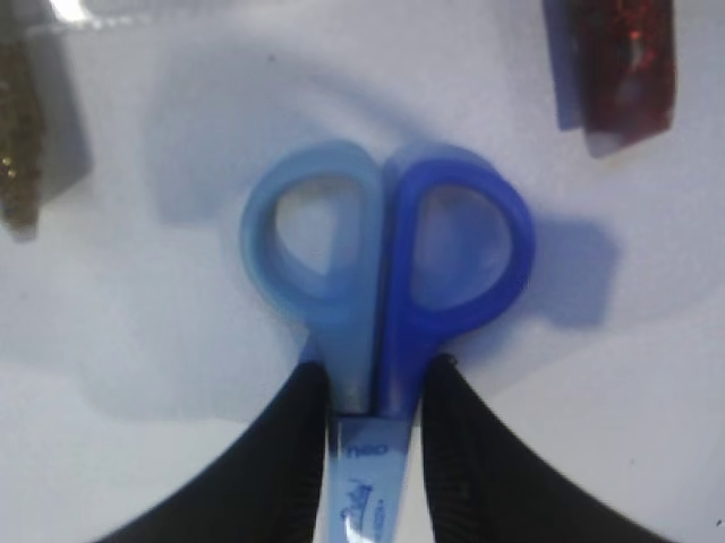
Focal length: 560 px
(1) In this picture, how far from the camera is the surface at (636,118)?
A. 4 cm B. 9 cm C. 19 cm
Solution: B. 9 cm
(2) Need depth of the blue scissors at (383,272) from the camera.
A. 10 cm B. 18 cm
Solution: A. 10 cm
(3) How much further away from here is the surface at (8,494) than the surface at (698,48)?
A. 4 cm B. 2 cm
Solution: A. 4 cm
